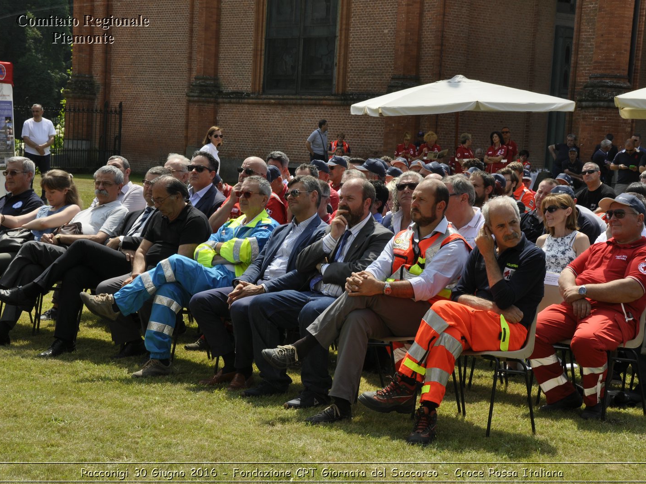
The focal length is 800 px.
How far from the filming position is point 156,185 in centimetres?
699

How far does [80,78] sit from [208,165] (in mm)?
20911

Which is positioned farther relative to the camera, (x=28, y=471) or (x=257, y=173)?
(x=257, y=173)

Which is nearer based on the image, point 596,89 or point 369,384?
point 369,384

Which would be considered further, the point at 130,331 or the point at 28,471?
the point at 130,331

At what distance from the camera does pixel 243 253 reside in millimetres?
6972

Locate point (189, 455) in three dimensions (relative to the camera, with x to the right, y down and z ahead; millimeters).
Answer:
(-782, 1255, 4676)

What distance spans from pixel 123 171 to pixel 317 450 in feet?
16.9

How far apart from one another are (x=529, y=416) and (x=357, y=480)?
1.77 m

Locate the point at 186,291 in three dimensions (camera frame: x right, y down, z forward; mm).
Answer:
(-1146, 413, 6691)

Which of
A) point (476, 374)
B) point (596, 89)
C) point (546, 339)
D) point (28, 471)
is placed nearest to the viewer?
point (28, 471)

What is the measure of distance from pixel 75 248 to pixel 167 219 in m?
0.85

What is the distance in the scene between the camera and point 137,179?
84.7 ft

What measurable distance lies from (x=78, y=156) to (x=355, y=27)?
461 inches

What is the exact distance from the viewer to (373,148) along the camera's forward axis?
21219mm

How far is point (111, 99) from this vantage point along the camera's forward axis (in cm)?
2754

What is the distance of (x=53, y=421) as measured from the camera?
5226 millimetres

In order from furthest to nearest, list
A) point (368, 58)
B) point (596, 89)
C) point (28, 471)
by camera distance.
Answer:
point (368, 58)
point (596, 89)
point (28, 471)

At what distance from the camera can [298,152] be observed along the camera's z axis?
75.2 ft

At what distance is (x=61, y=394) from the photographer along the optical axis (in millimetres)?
5851

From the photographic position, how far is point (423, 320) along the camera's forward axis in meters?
5.12

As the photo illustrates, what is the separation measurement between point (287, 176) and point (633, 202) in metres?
5.27

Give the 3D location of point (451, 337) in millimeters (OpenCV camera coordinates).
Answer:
(807, 600, 5031)
